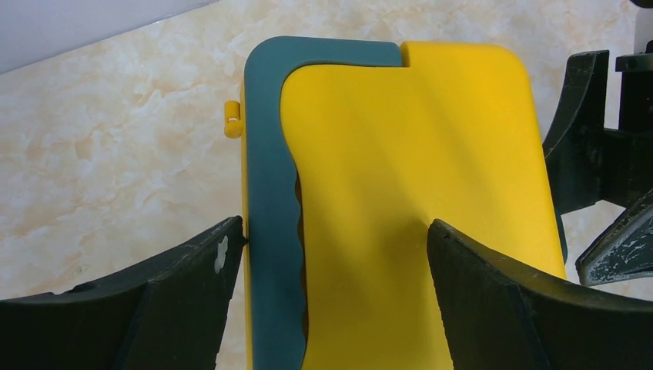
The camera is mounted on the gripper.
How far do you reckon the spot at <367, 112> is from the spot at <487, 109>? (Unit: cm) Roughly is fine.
~6 cm
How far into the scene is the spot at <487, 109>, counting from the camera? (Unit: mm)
~165 mm
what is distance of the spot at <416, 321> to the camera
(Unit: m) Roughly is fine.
~0.14 m
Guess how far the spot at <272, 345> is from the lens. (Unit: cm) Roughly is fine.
~13 cm
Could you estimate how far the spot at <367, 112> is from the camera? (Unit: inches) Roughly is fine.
~6 in
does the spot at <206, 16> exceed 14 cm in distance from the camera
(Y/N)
Y
